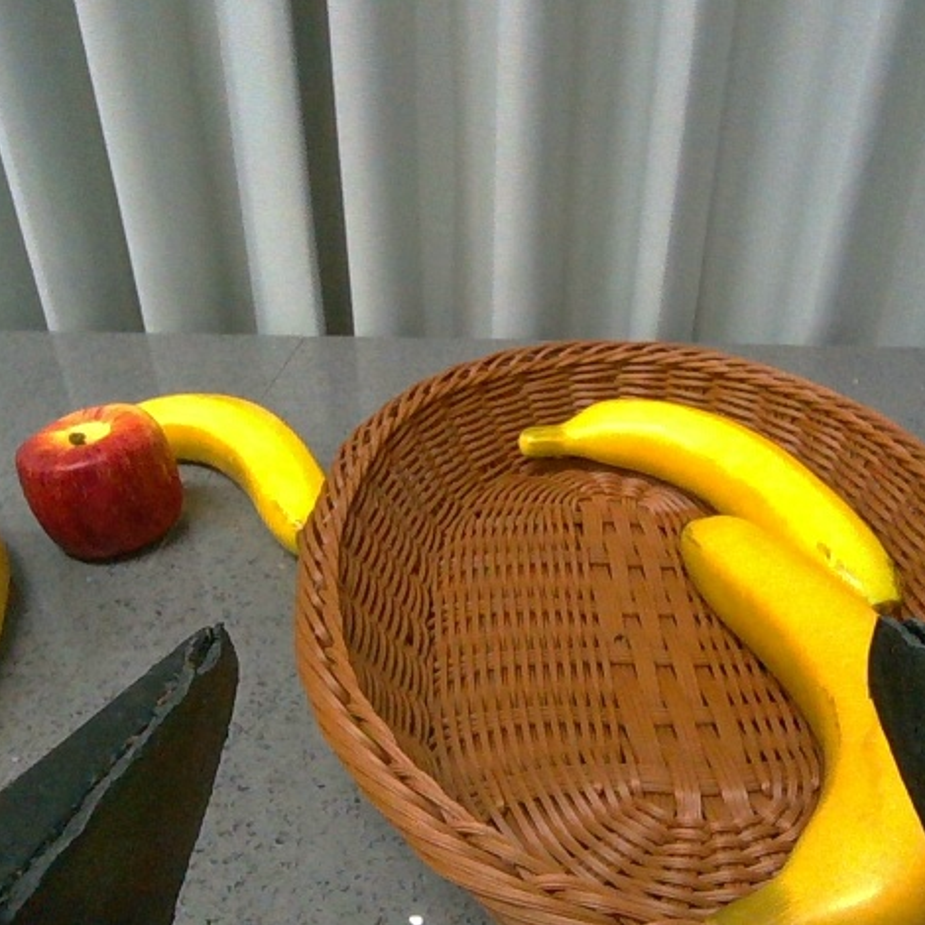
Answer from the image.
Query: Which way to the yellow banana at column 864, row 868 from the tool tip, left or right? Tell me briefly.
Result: My answer: right.
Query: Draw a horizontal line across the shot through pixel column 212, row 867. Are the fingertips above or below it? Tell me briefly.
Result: The fingertips appear above pixel column 212, row 867 in the shot.
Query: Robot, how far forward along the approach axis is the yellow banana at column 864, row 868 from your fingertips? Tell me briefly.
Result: About 1.4 in.
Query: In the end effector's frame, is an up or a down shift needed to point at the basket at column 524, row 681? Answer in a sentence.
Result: It's down in the gripper's frame.
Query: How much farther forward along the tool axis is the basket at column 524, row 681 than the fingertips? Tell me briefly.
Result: 5.4 in more.
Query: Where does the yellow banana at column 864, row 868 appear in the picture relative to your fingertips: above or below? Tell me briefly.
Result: The yellow banana at column 864, row 868 appears below the fingertips in the picture.
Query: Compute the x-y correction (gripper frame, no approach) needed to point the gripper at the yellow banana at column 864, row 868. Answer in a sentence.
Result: Shift 3.4 in right and 4.2 in down.
